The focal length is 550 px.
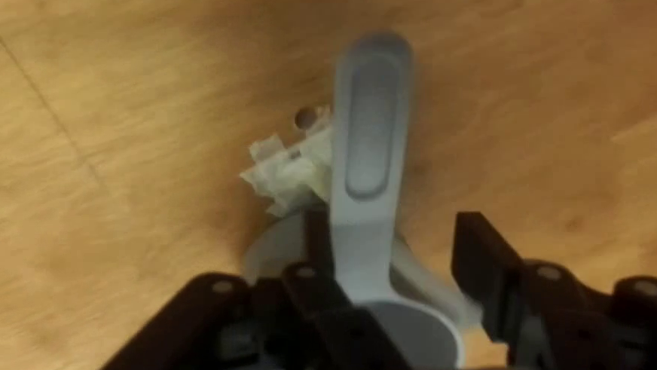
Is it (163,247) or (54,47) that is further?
(163,247)

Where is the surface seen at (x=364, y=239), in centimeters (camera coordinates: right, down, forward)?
(1.1, 1.7, 17.9)

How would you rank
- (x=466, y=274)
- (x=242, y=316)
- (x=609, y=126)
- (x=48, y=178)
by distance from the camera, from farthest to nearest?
(x=609, y=126)
(x=48, y=178)
(x=466, y=274)
(x=242, y=316)

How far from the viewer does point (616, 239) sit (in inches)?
11.45

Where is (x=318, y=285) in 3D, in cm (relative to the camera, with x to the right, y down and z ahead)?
(-0.2, 2.2, 12.1)

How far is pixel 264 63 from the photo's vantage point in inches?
7.57

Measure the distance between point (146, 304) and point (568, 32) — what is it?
20.5cm

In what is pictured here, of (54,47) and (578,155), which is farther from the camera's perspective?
(578,155)

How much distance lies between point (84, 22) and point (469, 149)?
15.6cm

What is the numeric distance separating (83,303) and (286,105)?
0.12 metres

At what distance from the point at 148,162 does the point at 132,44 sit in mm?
45

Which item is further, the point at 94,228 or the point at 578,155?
the point at 578,155

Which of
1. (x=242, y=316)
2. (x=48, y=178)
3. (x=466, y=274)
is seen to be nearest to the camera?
(x=242, y=316)

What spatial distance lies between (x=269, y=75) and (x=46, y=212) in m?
0.10

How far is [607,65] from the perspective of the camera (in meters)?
0.23

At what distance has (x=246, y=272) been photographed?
9.17 inches

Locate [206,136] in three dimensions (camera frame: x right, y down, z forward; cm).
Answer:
(-4.5, -1.8, 20.2)

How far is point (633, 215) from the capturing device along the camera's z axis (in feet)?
0.93

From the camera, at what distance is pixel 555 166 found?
0.25m

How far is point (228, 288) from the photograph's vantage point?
0.12m

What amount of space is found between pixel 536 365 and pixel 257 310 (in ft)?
0.18

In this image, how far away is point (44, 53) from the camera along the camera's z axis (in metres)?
0.17

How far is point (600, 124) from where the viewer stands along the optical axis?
246 millimetres
